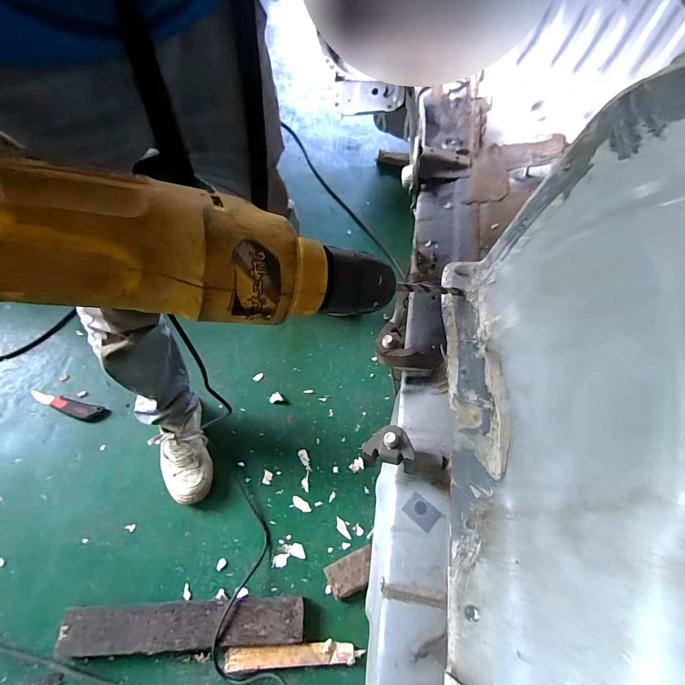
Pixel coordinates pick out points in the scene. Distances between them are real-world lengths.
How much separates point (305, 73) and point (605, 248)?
1.88m

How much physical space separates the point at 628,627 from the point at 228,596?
84.5cm

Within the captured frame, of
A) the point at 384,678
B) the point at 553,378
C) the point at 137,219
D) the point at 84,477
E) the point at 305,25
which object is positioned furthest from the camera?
the point at 305,25

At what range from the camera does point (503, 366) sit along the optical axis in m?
0.22

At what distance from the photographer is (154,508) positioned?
0.84 metres

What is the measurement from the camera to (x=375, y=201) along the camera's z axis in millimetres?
1391

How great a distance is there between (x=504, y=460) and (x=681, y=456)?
86 millimetres

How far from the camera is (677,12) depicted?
0.54 metres

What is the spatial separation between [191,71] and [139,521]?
87.6 cm

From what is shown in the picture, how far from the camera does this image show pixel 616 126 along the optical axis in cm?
16.3

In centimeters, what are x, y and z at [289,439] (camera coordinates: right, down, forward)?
(-13.5, 24.6, 92.2)

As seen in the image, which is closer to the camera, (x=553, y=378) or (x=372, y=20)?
(x=553, y=378)

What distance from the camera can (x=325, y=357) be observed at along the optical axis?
1.04m

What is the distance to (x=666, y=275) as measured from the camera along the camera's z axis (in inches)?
5.19

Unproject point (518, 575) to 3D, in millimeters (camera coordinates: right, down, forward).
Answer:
(82, 108, 168)

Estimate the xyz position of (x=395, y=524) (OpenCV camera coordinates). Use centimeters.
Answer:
(5.6, 19.4, 38.6)

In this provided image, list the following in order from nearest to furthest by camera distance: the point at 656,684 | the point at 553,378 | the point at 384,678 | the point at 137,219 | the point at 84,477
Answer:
the point at 656,684 → the point at 137,219 → the point at 553,378 → the point at 384,678 → the point at 84,477

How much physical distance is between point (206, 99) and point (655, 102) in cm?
47.9

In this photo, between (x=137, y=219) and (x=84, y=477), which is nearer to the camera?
(x=137, y=219)

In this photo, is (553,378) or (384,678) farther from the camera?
(384,678)

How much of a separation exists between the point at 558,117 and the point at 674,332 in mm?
692

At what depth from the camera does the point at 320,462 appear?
89.8 centimetres

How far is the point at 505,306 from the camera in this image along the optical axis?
0.22 m
